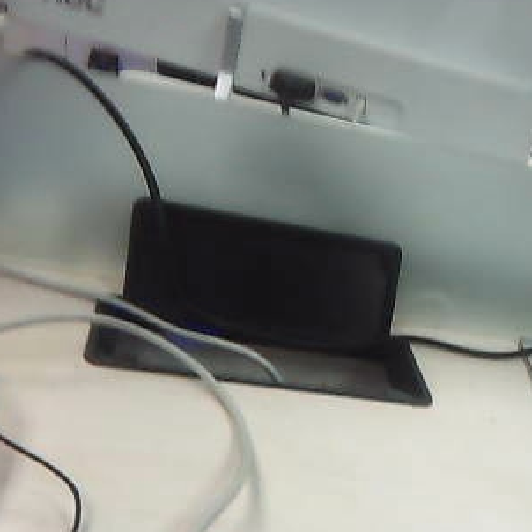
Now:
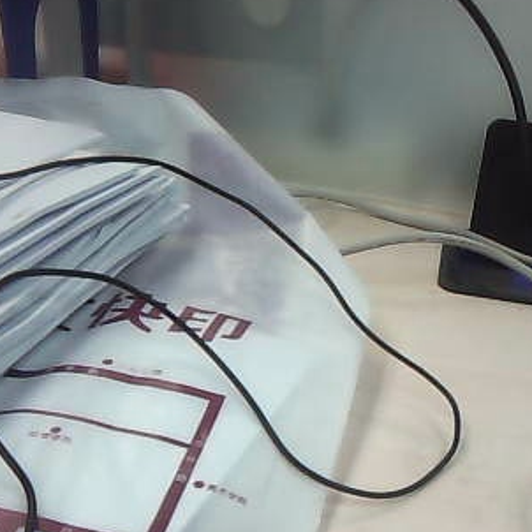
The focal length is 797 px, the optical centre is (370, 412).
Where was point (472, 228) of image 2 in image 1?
[124, 295]
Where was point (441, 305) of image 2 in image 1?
[83, 380]
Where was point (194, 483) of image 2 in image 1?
out of view
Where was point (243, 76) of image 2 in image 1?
out of view
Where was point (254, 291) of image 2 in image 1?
out of view
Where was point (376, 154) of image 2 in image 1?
[25, 221]
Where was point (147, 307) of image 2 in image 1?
out of view
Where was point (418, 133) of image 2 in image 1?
[67, 204]
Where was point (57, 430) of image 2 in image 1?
out of view
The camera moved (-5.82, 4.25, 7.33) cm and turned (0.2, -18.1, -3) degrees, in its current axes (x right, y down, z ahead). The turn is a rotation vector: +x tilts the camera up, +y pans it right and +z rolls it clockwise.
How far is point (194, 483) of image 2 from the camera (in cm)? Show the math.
In image 1: out of view, so can't triangulate
Depth by eye ≈ 29.8 cm
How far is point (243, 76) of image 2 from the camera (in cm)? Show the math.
In image 1: out of view, so can't triangulate
Depth by eye ≈ 60.8 cm
